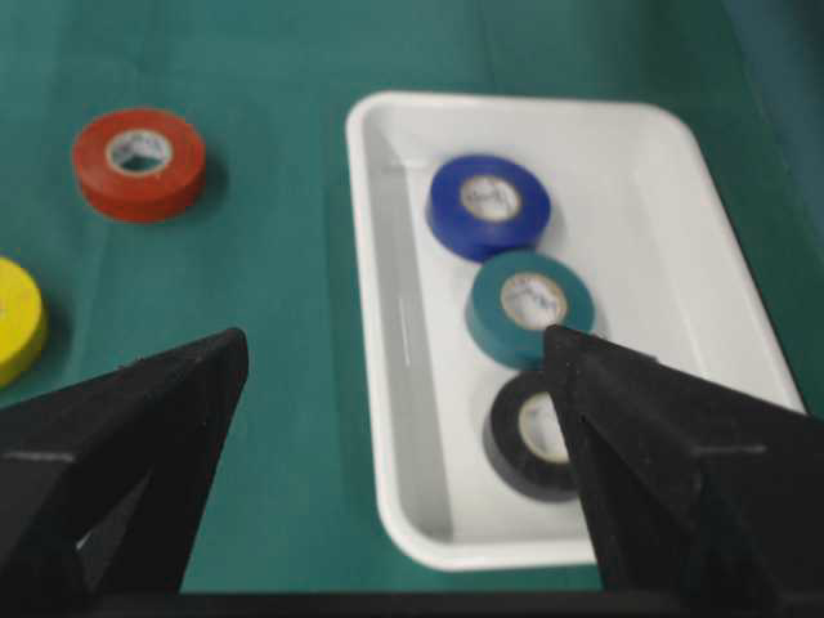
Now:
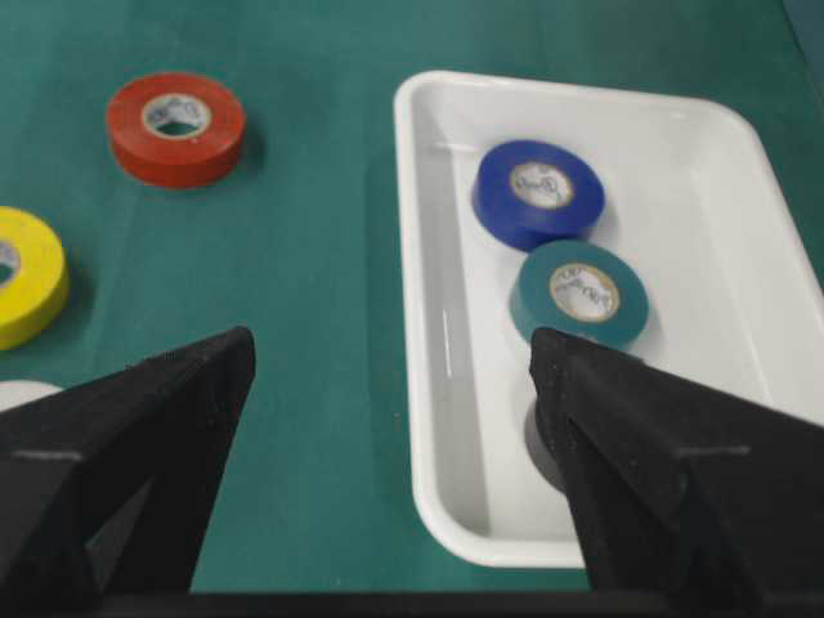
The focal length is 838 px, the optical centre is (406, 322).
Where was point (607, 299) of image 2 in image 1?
[555, 305]
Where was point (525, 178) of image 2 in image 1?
[476, 191]
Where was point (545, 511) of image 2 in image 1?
[504, 510]
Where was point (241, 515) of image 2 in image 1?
[221, 533]
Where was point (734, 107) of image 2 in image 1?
[670, 108]
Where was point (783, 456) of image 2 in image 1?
on the gripper
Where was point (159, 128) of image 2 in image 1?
[123, 164]
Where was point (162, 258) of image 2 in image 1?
[134, 291]
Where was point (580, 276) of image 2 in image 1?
[529, 284]
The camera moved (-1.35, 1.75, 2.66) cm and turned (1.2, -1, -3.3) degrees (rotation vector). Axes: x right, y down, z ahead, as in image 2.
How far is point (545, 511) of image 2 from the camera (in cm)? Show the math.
Match in image 1: (504, 510)
Lens distortion: small
Corrected for the turn = (504, 510) rotated by (-1.2, 1, 3.3) degrees = (508, 535)
Shift in x = 508 - 545 = -37 px
Pixels from centre = 508 - 406 = 102 px
Depth = (focal length · move right - pixels from centre · move ahead) / shift = (838 · (-1.35) - 102 · 2.66) / (-37) = (-1131.3 - 271.32) / (-37) = -1402.62 / (-37) = 37.9 cm
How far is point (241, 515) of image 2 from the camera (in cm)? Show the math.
Match in image 1: (221, 533)
Lens distortion: small
Corrected for the turn = (221, 533) rotated by (-1.2, 1, 3.3) degrees = (223, 540)
Shift in y = 540 - 515 = 25 px
Pixels from centre = 540 - 322 = 218 px
Depth = (focal length · move down - pixels from centre · move ahead) / shift = (838 · 1.75 - 218 · 2.66) / 25 = (1466.5 - 579.88) / 25 = 886.62 / 25 = 35.5 cm
